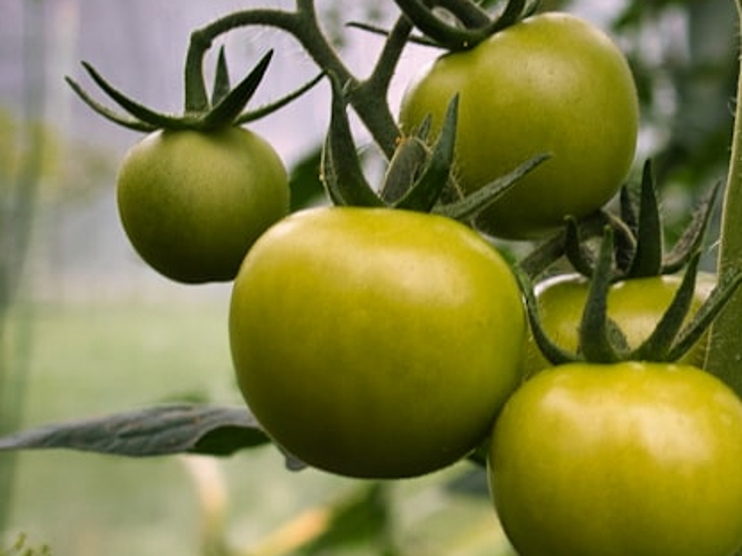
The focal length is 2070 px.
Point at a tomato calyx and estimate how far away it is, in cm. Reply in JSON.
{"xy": [198, 104], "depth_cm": 44.6}
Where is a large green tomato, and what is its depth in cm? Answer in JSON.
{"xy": [377, 339], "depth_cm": 37.6}
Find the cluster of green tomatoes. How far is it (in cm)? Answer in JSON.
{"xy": [469, 323], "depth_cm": 38.1}
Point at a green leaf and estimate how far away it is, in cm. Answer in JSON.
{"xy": [148, 432], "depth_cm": 48.4}
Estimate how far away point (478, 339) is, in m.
0.38
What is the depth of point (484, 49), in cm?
43.3
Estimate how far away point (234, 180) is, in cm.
43.3
